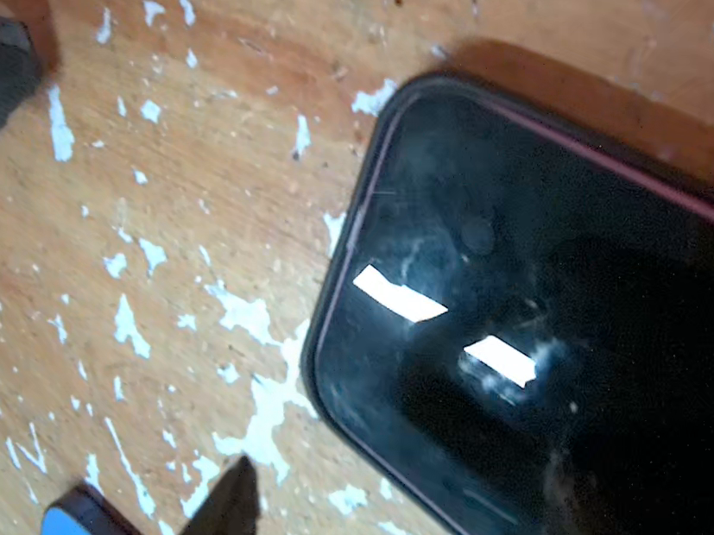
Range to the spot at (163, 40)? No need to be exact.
~137 millimetres.
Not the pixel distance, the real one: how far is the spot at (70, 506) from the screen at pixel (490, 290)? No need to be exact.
~161 millimetres.
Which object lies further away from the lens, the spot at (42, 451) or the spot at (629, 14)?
The spot at (42, 451).
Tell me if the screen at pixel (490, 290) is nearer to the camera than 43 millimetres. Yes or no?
No.
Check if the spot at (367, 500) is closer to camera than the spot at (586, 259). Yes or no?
No.
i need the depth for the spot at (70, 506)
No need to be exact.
~200 millimetres.
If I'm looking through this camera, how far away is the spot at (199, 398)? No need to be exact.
~163 millimetres.
